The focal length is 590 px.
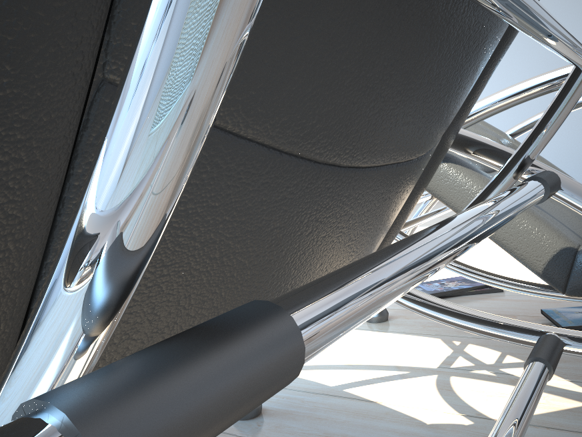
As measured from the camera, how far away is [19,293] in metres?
0.26

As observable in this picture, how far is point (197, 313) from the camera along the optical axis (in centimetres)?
37

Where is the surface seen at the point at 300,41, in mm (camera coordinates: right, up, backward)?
(4, 86, -287)

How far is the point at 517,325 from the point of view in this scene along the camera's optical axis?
2.58 ft

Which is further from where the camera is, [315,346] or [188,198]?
[188,198]

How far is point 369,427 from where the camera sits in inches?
47.9

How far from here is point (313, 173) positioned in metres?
0.36

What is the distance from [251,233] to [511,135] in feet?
4.89

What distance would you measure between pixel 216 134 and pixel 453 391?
4.00 feet

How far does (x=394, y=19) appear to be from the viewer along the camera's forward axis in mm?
324

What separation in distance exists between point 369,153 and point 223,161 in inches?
5.0

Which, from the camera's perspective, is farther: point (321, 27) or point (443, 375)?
point (443, 375)

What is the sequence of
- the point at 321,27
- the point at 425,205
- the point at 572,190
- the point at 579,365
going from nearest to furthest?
the point at 321,27, the point at 572,190, the point at 579,365, the point at 425,205

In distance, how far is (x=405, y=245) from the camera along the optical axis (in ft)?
1.01

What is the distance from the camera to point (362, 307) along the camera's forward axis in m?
0.24

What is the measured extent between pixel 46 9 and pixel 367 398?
1290mm

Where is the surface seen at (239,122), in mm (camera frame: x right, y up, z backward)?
(-26, 48, -296)

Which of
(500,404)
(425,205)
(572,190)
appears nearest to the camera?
(572,190)

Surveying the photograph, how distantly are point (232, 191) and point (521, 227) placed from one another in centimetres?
80

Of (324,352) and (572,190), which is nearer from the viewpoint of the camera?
(572,190)

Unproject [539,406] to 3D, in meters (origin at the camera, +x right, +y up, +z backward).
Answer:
(0.52, -0.39, -1.24)

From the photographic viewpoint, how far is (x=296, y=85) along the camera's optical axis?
0.30 metres

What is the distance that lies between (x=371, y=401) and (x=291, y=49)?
118 centimetres
